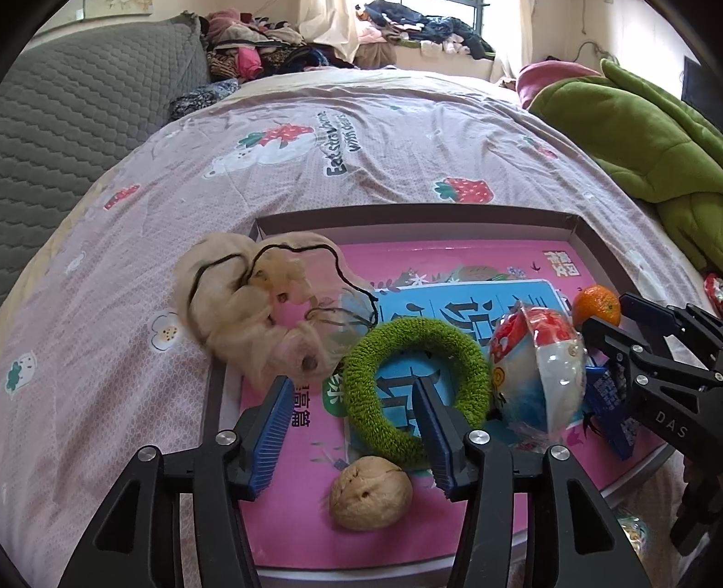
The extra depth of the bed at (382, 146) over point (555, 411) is 25 cm.
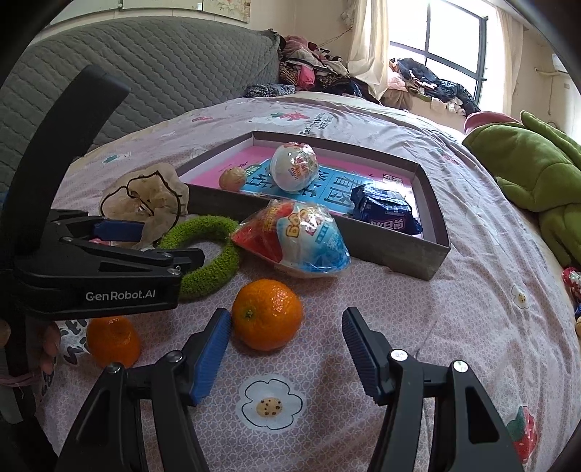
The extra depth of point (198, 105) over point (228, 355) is 70 cm.
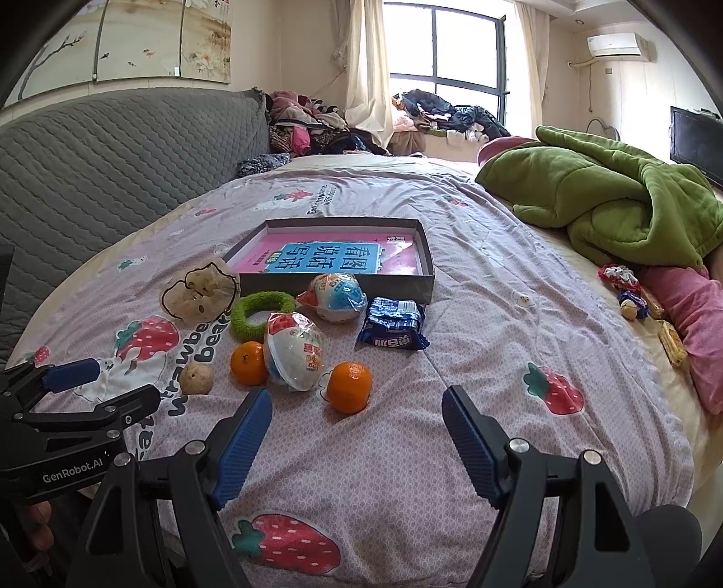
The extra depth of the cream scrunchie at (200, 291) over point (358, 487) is 15 cm.
